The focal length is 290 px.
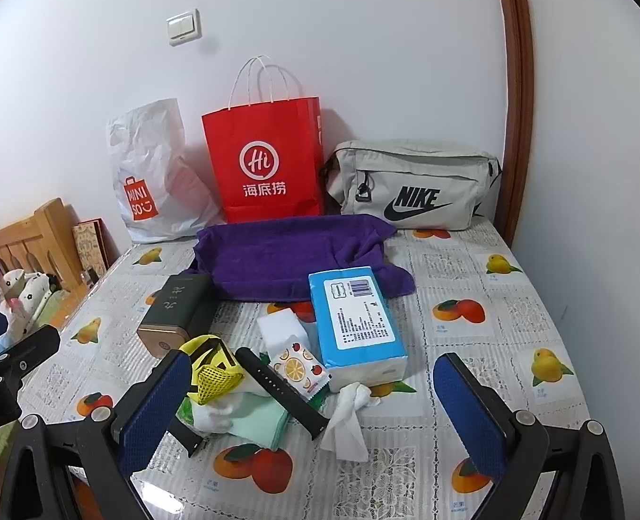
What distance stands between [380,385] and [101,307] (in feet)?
1.707

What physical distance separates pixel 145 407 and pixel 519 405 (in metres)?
0.368

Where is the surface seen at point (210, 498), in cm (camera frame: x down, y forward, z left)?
(23.5, 20.1, 10.7)

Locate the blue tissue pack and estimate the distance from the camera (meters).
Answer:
[356, 324], 0.320 meters

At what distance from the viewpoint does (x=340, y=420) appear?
0.858ft

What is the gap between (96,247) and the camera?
81.1cm

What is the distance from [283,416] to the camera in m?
0.274

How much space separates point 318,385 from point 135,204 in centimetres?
55.7

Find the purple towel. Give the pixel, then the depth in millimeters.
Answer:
[294,256], 542 millimeters

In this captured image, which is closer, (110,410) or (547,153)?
(110,410)

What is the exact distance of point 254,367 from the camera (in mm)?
308

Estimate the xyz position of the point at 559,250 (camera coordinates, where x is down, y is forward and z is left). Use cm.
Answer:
(-2.8, 49.1, -53.9)

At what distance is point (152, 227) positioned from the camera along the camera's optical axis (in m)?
0.595

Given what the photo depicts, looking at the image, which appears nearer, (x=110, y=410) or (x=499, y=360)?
(x=110, y=410)

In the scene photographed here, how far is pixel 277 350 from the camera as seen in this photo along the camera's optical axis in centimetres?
31.1

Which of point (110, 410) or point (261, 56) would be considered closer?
point (110, 410)

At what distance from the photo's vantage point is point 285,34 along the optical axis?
1.688 feet

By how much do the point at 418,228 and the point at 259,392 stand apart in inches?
18.40

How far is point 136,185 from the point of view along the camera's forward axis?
0.523 metres
